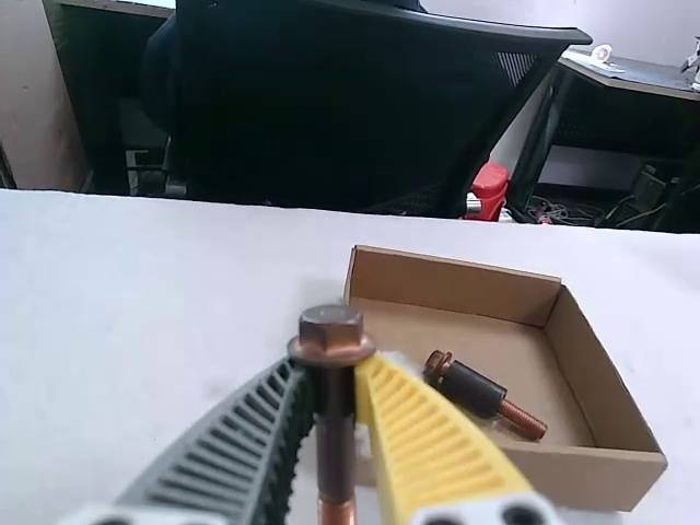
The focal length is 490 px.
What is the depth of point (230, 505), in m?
0.078
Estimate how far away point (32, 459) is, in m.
0.222
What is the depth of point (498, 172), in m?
1.564
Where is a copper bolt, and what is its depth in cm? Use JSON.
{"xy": [333, 406], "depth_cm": 11.8}
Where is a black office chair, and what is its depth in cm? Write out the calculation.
Pixel: (362, 98)
Edge pixels: (140, 90), (515, 114)
Size in the image = sqrt((515 - 140)^2 + (114 - 90)^2) = 376 px
Physical size: about 48.1 cm
Distance = focal length * physical size / size in the image = 490 * 48.1 / 376 = 62.7 cm
